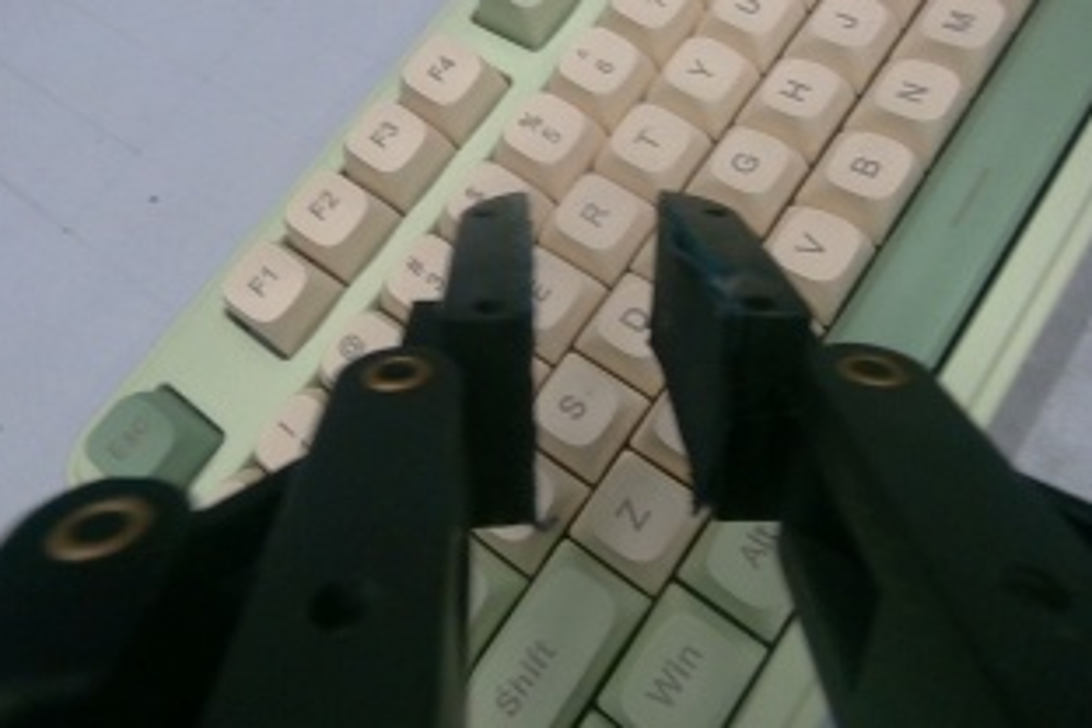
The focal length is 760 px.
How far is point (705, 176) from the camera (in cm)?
14.5
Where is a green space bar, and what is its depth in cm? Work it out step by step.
Position in the image: (936, 260)
Endpoints: (952, 142), (1036, 193)
Span in pixels = √((1036 - 952)² + (193 - 142)²) = 98 px
True span ≈ 1.7 cm
Depth = focal length · true span / span in pixels = 760 · 1.7 / 98 = 13.2 cm
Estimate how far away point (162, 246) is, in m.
0.21
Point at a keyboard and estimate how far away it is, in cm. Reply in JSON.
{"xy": [869, 61], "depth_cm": 15.0}
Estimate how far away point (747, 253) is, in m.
0.09
